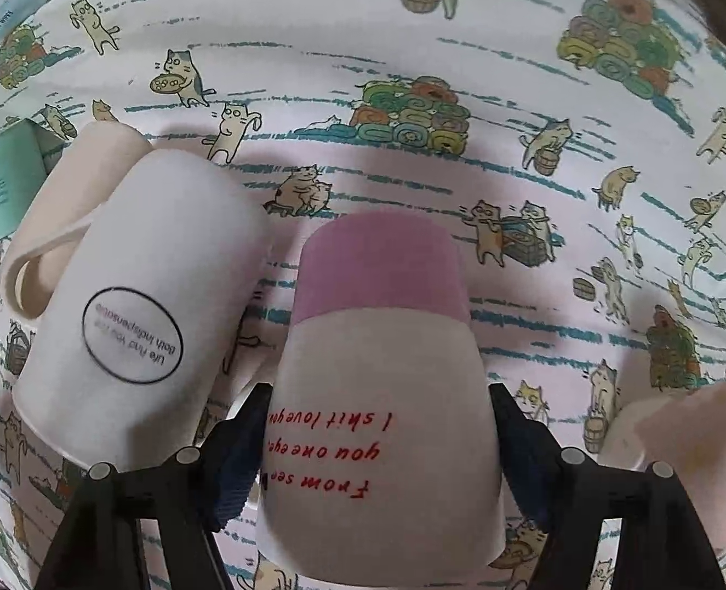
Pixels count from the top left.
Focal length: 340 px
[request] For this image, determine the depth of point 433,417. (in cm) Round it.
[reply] About 8 centimeters
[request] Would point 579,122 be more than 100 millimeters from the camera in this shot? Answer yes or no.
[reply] Yes
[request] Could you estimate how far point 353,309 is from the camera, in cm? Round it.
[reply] About 9 centimeters
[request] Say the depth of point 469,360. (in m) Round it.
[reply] About 0.10 meters
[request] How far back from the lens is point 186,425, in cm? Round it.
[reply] About 10 centimeters
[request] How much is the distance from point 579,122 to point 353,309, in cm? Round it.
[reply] About 18 centimeters
